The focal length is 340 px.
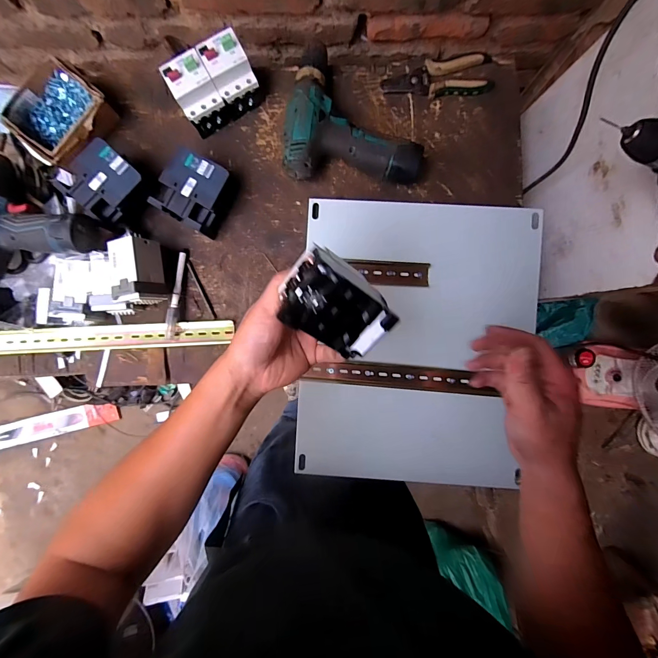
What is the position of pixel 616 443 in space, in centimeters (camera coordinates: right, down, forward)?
(111.2, 44.3, 129.6)

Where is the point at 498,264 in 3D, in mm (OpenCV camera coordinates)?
(244, -93, 484)

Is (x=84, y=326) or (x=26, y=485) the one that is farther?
(x=26, y=485)

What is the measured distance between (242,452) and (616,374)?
1442mm

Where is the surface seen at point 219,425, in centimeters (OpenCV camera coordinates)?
(-10.3, 9.0, 31.3)

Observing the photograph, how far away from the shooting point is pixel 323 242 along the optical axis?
50.2cm

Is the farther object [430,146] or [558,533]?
[430,146]

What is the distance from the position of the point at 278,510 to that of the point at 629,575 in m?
1.343

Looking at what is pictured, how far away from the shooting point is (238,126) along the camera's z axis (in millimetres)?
513

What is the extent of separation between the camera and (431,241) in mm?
491

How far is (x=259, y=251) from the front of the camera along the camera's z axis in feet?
1.682

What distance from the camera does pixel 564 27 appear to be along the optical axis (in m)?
0.653

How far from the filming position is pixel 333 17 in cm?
60.4

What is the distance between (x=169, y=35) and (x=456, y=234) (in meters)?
0.642

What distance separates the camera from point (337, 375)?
0.504 meters

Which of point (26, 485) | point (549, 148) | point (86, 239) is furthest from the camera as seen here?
point (26, 485)

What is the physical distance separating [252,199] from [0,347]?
44.7 cm

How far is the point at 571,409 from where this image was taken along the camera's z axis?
0.281 meters

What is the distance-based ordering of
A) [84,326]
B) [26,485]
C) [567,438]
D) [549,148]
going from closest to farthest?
1. [567,438]
2. [84,326]
3. [549,148]
4. [26,485]

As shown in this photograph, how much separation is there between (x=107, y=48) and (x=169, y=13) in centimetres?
16.3

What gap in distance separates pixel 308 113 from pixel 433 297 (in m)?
0.310

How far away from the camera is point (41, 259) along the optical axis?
1.569ft

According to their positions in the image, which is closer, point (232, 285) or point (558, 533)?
point (558, 533)
